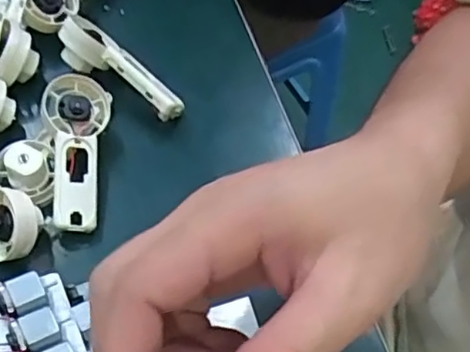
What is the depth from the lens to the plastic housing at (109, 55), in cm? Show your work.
Opposite edges: (61, 26), (176, 118)
Actual size across the line of sight ≈ 9.2 cm
Size in pixels = sqrt((176 - 61)^2 + (118 - 26)^2) = 147 px
Focal length ≈ 610 px
Distance from the camera = focal length * actual size / size in pixels = 610 * 9.2 / 147 = 38.2 cm
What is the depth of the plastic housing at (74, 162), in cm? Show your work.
Opposite edges: (78, 74), (67, 231)
Actual size across the line of sight ≈ 9.2 cm
Size in pixels = sqrt((78 - 67)^2 + (231 - 74)^2) = 157 px
Distance from the camera = focal length * actual size / size in pixels = 610 * 9.2 / 157 = 35.7 cm
